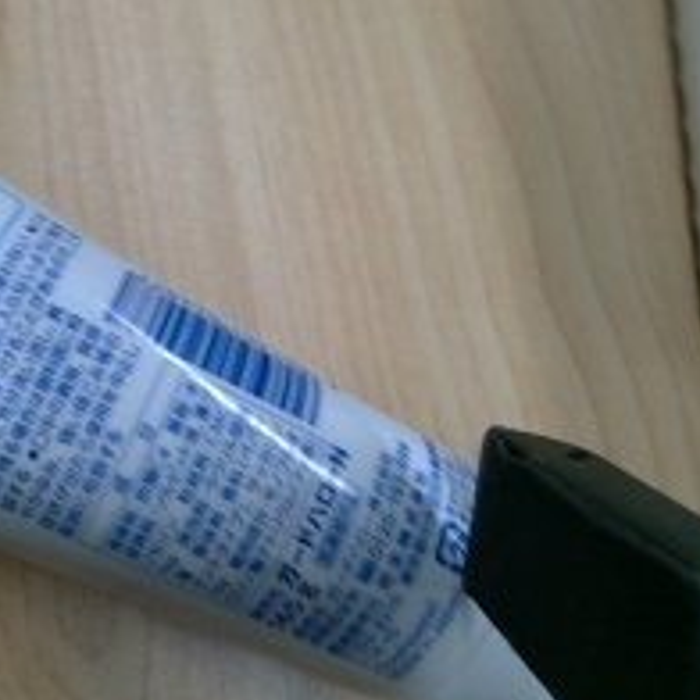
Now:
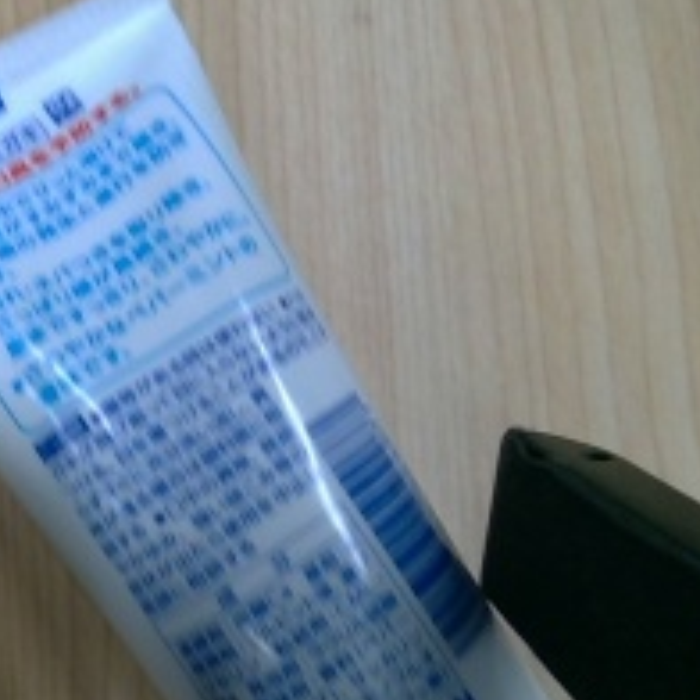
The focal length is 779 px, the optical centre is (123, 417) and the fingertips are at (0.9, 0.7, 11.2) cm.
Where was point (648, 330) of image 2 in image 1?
[445, 235]
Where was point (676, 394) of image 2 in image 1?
[474, 288]
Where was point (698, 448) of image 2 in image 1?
[496, 331]
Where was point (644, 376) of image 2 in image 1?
[448, 274]
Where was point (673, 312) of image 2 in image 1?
[462, 220]
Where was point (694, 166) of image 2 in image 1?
[463, 102]
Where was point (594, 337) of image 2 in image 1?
[405, 242]
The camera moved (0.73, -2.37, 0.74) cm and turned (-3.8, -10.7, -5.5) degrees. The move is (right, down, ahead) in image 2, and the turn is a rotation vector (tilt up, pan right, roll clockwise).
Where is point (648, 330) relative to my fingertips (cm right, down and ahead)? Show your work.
In image 1: (445, 235)
Lens distortion: small
With the camera's turn undone = (445, 235) rotated by (3.8, 10.7, 5.5) degrees = (661, 200)
Parallax in y = 200 - 330 = -130 px
Pixels from centre = 200 - 417 = -217 px
Depth = (focal length * move down - pixels from centre * move ahead) / parallax = (779 * (-2.37) - (-217) * 0.74) / (-130) = (-1846.23 - (-160.58)) / (-130) = -1685.65 / (-130) = 13.0 cm
Right of the camera = (x - centre x) * depth / focal length = (648 - 123) * 13.0 / 779 = 8.8 cm
Down from the camera = (y - centre y) * depth / focal length = (330 - 417) * 13.0 / 779 = -1.5 cm
Offset = (right, down, depth) - fingertips = (8.8, -1.5, 13.0) - (0.9, 0.7, 11.2) = (7.9, -2.2, 1.8) cm
Between the fingers? no
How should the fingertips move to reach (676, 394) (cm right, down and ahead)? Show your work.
In image 1: (474, 288)
Lens distortion: small
With the camera's turn undone = (474, 288) rotated by (3.8, 10.7, 5.5) degrees = (689, 263)
Parallax in y = 263 - 394 = -131 px
Pixels from centre = 263 - 417 = -154 px
Depth = (focal length * move down - pixels from centre * move ahead) / parallax = (779 * (-2.37) - (-154) * 0.74) / (-131) = (-1846.23 - (-113.96)) / (-131) = -1732.27 / (-131) = 13.2 cm
Right of the camera = (x - centre x) * depth / focal length = (676 - 123) * 13.2 / 779 = 9.4 cm
Down from the camera = (y - centre y) * depth / focal length = (394 - 417) * 13.2 / 779 = -0.4 cm
Offset = (right, down, depth) - fingertips = (9.4, -0.4, 13.2) - (0.9, 0.7, 11.2) = (8.5, -1.1, 2.0) cm
Between the fingers? no
